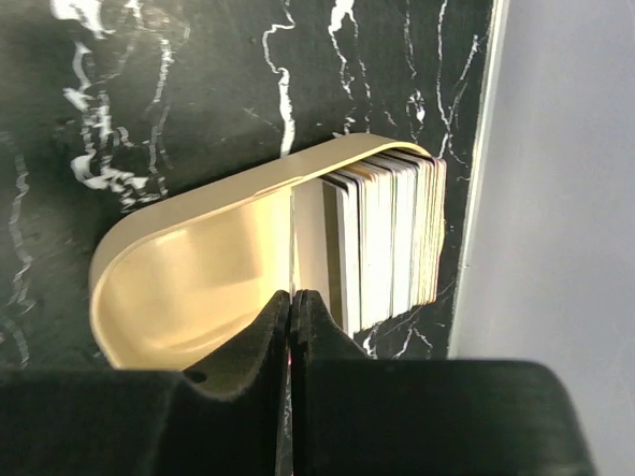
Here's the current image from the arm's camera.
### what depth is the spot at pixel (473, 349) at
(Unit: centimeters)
39.8 cm

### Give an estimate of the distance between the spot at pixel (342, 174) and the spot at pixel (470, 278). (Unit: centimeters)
20.6 cm

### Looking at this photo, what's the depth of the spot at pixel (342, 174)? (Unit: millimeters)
203 mm

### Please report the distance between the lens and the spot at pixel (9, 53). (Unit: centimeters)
16.2 cm

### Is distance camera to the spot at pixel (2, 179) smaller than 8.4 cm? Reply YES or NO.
NO

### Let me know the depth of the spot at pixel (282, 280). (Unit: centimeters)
25.6 cm

